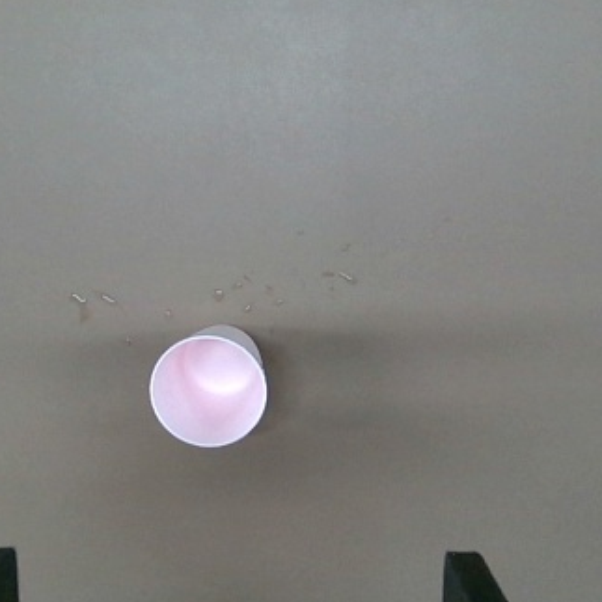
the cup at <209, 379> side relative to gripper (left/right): left
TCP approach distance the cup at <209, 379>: 15 inches
